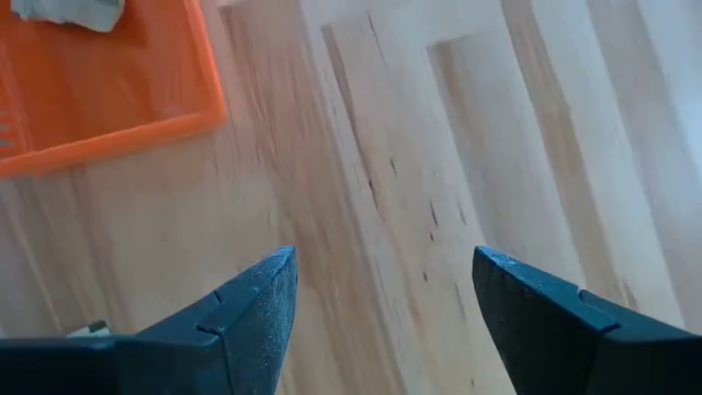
Query: Is the orange bin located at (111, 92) at a distance of less than 20 centimeters from the tips of the gripper fingers? (yes/no)
Result: Yes
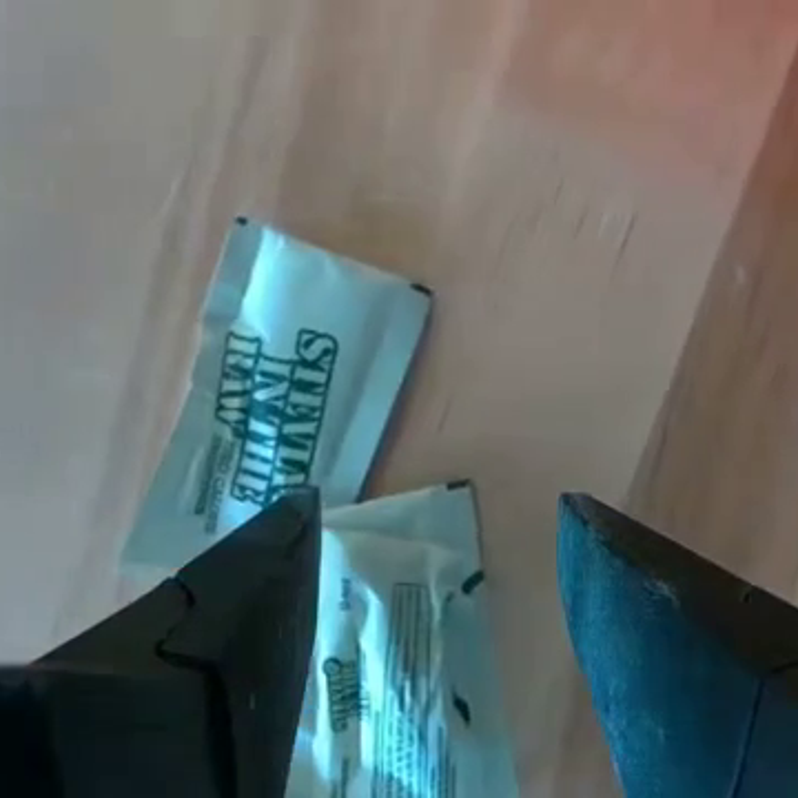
Query: Is the small packet located at (402, 734) at a distance of less than 2 centimeters from the tips of the gripper fingers? (yes/no)
Result: No
